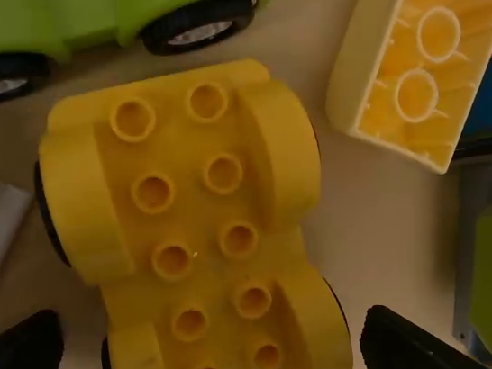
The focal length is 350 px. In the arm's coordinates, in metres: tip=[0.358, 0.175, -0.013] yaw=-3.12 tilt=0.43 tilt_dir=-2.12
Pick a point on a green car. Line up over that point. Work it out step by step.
Green car: at (77, 17)
Spot straight below the gripper: (213, 328)
Error right in the picture ≈ -0.030 m
Error up in the picture ≈ 0.074 m
Picture right, in the arm's axes = (cos(yaw), sin(yaw)) = (cos(-3.12), sin(-3.12)) = (-1.000, -0.022)
Picture up, in the arm's axes = (-sin(yaw), cos(yaw)) = (0.022, -1.000)
Move = error right × picture right + error up × picture up = -0.030 × (-1.000, -0.022) + 0.074 × (0.022, -1.000) = (0.032, -0.073) m
Target = tip + move = (0.358, 0.175) + (0.032, -0.073) = (0.390, 0.102) m
Distance to move = √(0.032² + (-0.073)²) = 0.080 m
Lined up before the move (within 0.02 m)? 0.080 ≥ 0.02, so no
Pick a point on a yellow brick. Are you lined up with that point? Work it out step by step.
Yellow brick: at (420, 71)
Spot straight below the gripper: (213, 328)
Error right in the picture ≈ 0.054 m
Error up in the picture ≈ 0.068 m
Picture right, in the arm's axes = (cos(yaw), sin(yaw)) = (cos(-3.12), sin(-3.12)) = (-1.000, -0.022)
Picture up, in the arm's axes = (-sin(yaw), cos(yaw)) = (0.022, -1.000)
Move = error right × picture right + error up × picture up = 0.054 × (-1.000, -0.022) + 0.068 × (0.022, -1.000) = (-0.053, -0.069) m
Target = tip + move = (0.358, 0.175) + (-0.053, -0.069) = (0.305, 0.106) m
Distance to move = √((-0.053)² + (-0.069)²) = 0.087 m
Lined up (within 0.02 m)? 0.087 ≥ 0.02, so no
